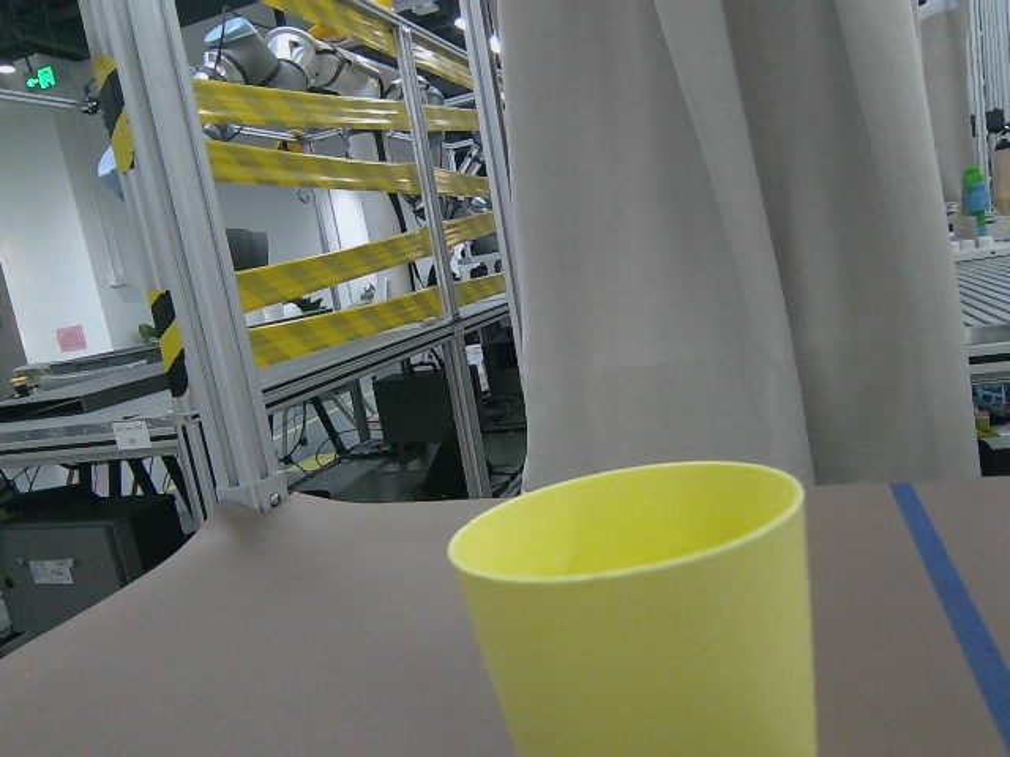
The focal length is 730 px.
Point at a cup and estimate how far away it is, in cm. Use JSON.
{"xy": [636, 598], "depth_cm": 13.8}
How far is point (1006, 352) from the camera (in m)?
0.84
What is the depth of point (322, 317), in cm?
172.9
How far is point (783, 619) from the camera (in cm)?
14.5
